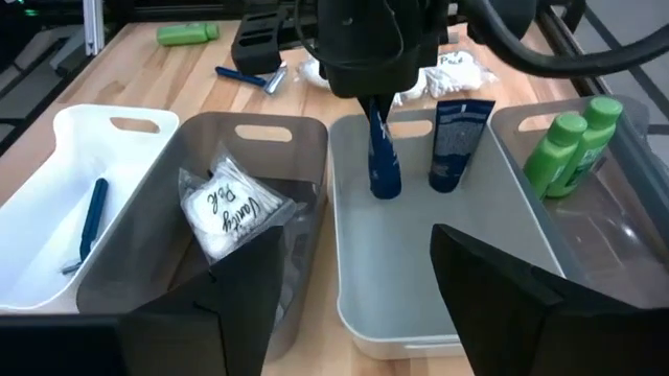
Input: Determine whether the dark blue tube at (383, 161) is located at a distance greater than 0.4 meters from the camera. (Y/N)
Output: N
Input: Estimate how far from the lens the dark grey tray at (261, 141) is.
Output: 0.339 meters, roughly.
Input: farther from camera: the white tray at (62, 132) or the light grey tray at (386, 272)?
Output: I'd go with the white tray.
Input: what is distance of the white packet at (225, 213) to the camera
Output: Roughly 0.300 meters.
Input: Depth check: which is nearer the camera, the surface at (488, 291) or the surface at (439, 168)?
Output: Pretty sure it's the surface at (488, 291).
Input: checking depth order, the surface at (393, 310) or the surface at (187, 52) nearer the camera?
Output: The surface at (393, 310), it seems.
